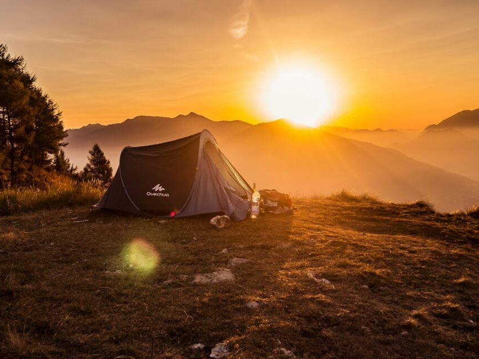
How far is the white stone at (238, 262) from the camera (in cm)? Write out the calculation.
Edge pixels: (228, 261), (248, 261)
True span ≈ 33.8 cm
Span in the image = 248 - 228 = 20 px
Focal length ≈ 300 px
Depth = focal length * true span / span in the image = 300 * 33.8 / 20 = 507.0 cm
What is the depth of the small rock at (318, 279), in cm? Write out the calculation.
Edge pixels: (307, 272), (329, 284)
True span ≈ 37.4 cm
Span in the image = sqrt((329 - 307)^2 + (284 - 272)^2) = 25 px
Depth = focal length * true span / span in the image = 300 * 37.4 / 25 = 448.8 cm
